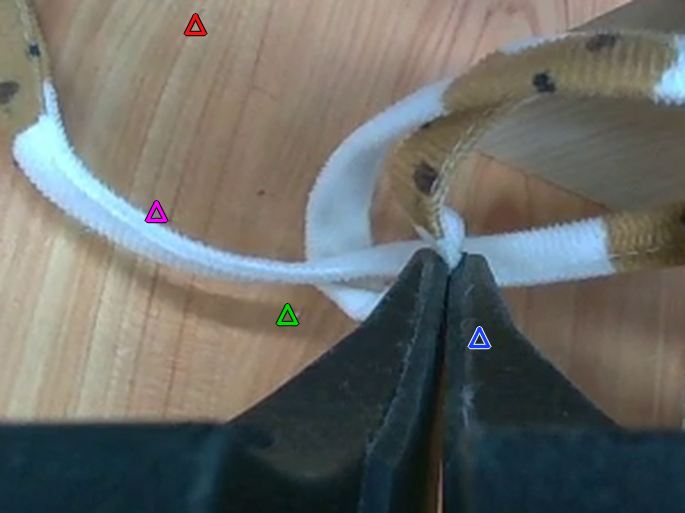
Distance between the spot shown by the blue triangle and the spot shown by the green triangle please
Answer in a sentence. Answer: distance from the spot shown by the blue triangle to the spot shown by the green triangle is roughly 8.6 cm
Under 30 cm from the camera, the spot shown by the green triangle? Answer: Yes
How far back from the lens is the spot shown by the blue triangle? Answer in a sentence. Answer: The spot shown by the blue triangle lies at roughly 10.3 cm from the camera.
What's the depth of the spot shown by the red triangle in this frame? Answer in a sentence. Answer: The spot shown by the red triangle is at a depth of 18.2 cm.
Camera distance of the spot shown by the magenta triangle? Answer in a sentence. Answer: The image puts the spot shown by the magenta triangle at a depth of 17.5 cm.
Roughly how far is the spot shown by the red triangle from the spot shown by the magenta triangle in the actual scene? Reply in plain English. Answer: Straight-line distance, the spot shown by the red triangle to the spot shown by the magenta triangle: 3.9 cm.
